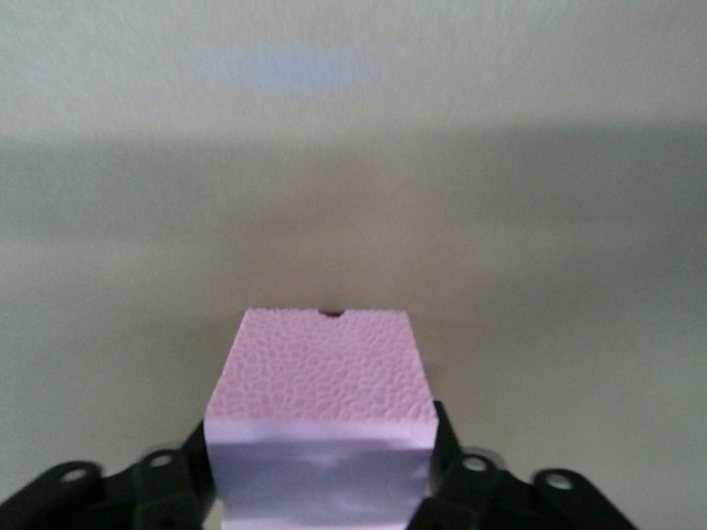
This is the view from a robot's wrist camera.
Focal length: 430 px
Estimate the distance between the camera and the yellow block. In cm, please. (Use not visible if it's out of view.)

not visible

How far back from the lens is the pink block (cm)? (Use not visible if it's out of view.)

About 12.2 centimetres.

